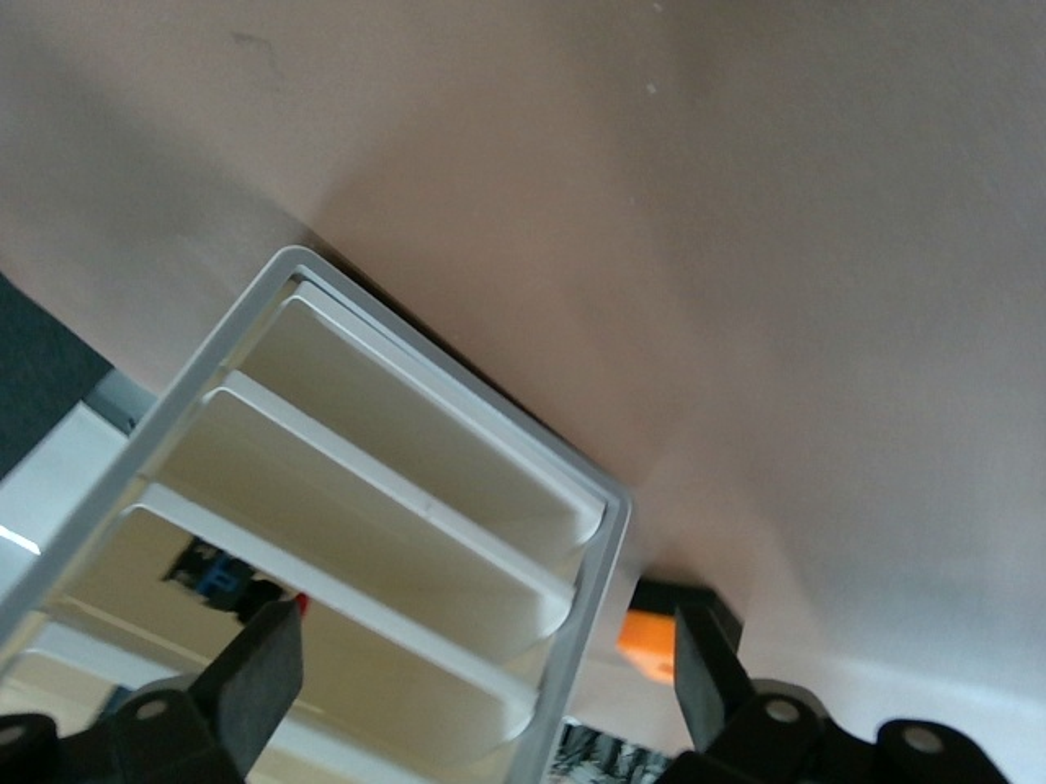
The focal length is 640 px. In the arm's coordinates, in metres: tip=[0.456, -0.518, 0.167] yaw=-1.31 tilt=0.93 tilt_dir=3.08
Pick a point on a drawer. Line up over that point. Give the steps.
Drawer: at (425, 417)
Spot straight below the gripper: (666, 223)
Offset right in the picture ≈ -0.124 m
Offset up in the picture ≈ -0.172 m
Picture right, in the arm's axes = (cos(yaw), sin(yaw)) = (cos(-1.31), sin(-1.31)) = (0.258, -0.966)
Picture up, in the arm's axes = (-sin(yaw), cos(yaw)) = (0.966, 0.258)
Move = offset right × picture right + offset up × picture up = -0.124 × (0.258, -0.966) + (-0.172) × (0.966, 0.258) = (-0.198, 0.075) m
New position = tip + move = (0.456, -0.518) + (-0.198, 0.075) = (0.258, -0.443) m
Length of the move = √((-0.198)² + 0.075²) = 0.212 m
Already lined up (within 0.02 m)? 0.212 ≥ 0.02, so no
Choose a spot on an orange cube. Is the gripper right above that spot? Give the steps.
Orange cube: at (649, 641)
Spot straight below the gripper: (666, 223)
Offset right in the picture ≈ 0.063 m (measured in the arm's xy plane; from this camera angle, the point appears left of the landing spot)
Offset up in the picture ≈ -0.380 m
Picture right, in the arm's axes = (cos(yaw), sin(yaw)) = (cos(-1.31), sin(-1.31)) = (0.258, -0.966)
Picture up, in the arm's axes = (-sin(yaw), cos(yaw)) = (0.966, 0.258)
Move = offset right × picture right + offset up × picture up = 0.063 × (0.258, -0.966) + (-0.380) × (0.966, 0.258) = (-0.351, -0.159) m
New position = tip + move = (0.456, -0.518) + (-0.351, -0.159) = (0.105, -0.677) m
Length of the move = √((-0.351)² + (-0.159)²) = 0.385 m
Lined up (within 0.02 m)? 0.385 ≥ 0.02, so no
